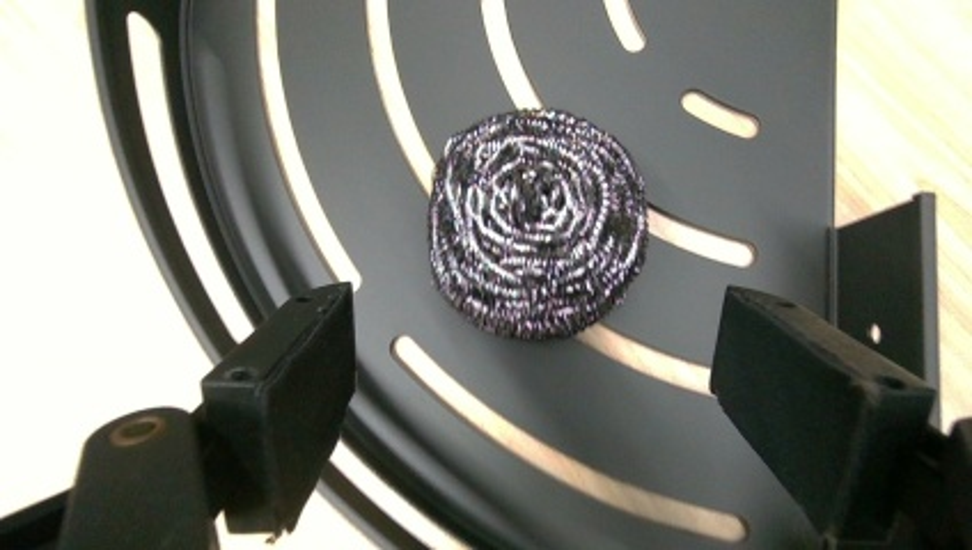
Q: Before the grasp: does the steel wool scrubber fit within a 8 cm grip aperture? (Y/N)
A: Y
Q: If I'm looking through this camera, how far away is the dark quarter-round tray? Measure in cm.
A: 15.7 cm
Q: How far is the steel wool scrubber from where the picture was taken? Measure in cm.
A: 11.9 cm
